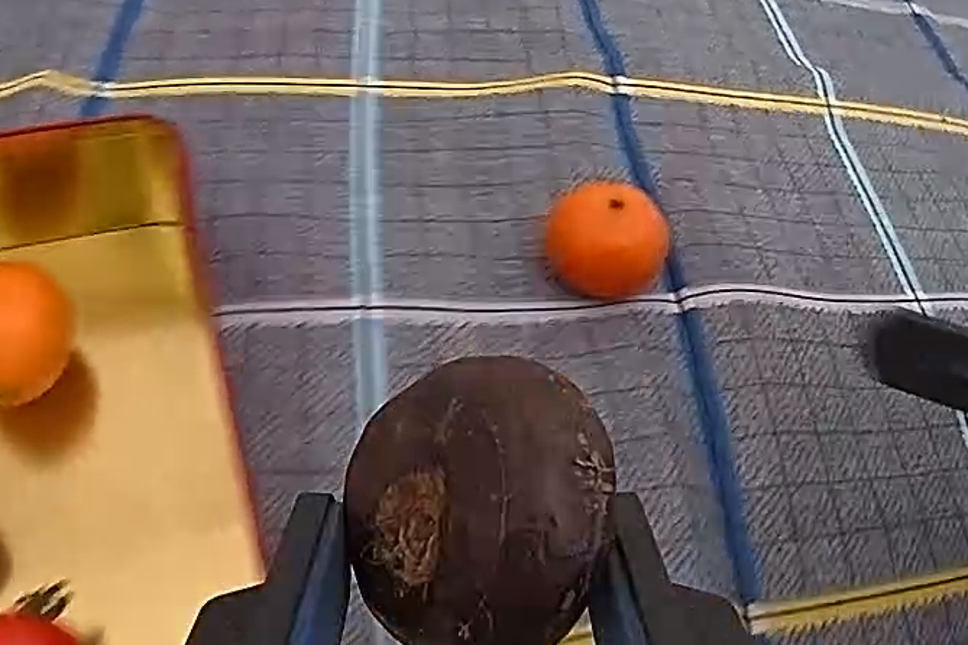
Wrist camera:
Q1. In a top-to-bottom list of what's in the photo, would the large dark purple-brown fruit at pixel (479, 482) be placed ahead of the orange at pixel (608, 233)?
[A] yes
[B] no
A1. B

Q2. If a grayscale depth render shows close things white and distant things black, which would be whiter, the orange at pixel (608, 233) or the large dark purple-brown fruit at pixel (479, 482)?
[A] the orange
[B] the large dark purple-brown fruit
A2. B

